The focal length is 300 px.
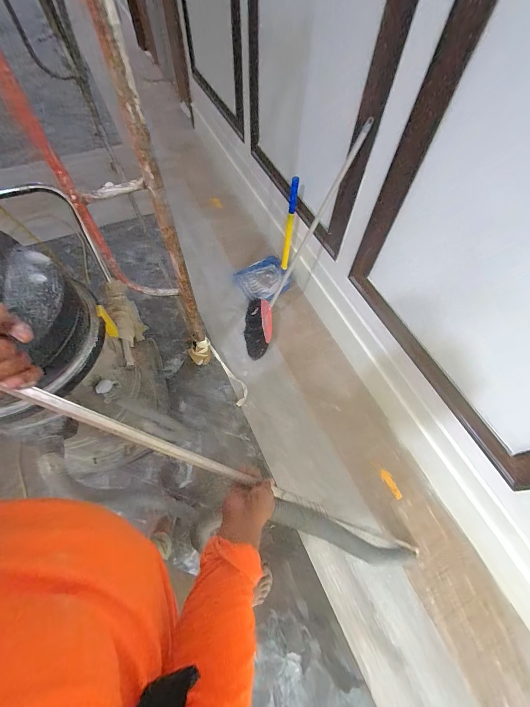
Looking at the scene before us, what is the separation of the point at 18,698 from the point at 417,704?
136.2 centimetres

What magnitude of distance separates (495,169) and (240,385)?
1.198 metres

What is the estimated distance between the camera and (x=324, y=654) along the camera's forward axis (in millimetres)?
1051

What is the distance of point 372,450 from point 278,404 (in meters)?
0.475

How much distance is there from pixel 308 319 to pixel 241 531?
136.2 centimetres

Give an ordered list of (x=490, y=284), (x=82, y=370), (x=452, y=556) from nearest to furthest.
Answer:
(x=82, y=370)
(x=490, y=284)
(x=452, y=556)

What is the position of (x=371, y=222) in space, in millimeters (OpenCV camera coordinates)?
(389, -480, 1117)

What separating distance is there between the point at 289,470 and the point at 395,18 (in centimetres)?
147.6

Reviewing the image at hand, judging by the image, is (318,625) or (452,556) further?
(452,556)

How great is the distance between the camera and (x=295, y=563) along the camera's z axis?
1152mm

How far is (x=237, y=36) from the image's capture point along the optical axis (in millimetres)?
1357

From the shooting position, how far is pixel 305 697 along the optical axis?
1.015 metres

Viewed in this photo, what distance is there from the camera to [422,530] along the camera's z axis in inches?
48.63

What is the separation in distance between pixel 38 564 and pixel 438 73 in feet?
3.653

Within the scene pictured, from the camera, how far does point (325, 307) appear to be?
1661 mm

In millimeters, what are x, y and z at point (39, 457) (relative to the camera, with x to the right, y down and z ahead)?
(-568, 262, 766)

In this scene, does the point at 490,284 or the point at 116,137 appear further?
the point at 116,137

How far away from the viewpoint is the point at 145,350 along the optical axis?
4.680 ft

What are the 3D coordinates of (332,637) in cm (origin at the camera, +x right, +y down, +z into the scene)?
(23.4, 98.8, 105.9)

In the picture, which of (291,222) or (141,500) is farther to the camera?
(291,222)

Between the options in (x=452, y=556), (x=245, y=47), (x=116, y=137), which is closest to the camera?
(x=452, y=556)

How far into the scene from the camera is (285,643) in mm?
1087

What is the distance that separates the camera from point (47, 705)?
170 mm
